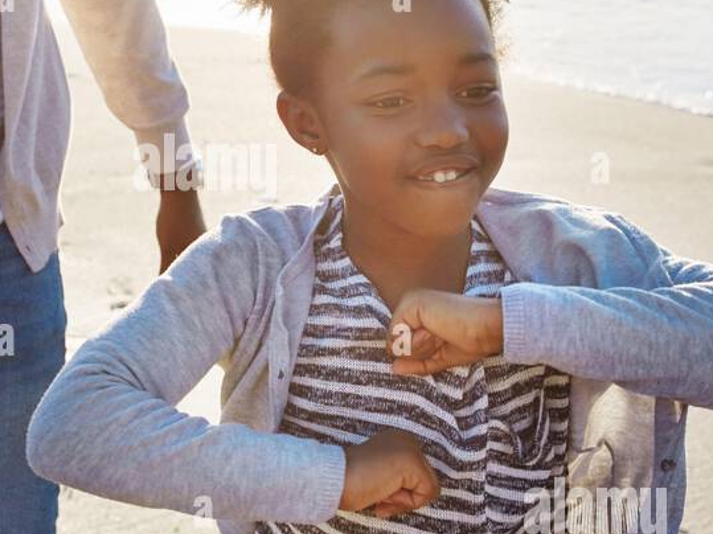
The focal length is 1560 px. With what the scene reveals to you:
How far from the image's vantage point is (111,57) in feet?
8.90

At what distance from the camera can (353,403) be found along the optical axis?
76.4 inches

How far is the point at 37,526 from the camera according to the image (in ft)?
8.01

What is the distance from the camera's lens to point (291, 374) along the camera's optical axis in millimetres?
1948

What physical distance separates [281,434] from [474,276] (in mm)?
374

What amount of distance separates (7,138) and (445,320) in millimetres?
838

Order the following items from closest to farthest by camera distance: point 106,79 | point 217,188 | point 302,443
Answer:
point 302,443
point 106,79
point 217,188

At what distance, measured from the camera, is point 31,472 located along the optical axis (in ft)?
7.92

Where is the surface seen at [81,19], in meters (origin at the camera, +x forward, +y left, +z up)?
(2.72, 0.48, 0.44)

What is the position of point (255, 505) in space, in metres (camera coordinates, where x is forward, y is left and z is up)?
(1.68, 0.11, -0.26)

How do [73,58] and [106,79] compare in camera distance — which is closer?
[106,79]

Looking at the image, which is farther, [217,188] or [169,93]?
[217,188]

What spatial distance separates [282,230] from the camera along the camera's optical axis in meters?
2.01

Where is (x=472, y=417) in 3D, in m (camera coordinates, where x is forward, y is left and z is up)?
(1.95, -0.14, -0.18)

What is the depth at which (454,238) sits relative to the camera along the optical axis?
2.05 meters

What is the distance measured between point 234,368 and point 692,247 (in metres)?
4.27

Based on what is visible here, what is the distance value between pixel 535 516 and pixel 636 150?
528 centimetres

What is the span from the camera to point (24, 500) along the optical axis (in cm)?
241

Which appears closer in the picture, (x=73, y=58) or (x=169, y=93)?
(x=169, y=93)

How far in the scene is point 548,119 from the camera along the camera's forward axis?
753cm

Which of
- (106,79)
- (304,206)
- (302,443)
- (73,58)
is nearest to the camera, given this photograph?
(302,443)

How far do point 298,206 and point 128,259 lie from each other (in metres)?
3.62

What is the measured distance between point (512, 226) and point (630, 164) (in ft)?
16.2
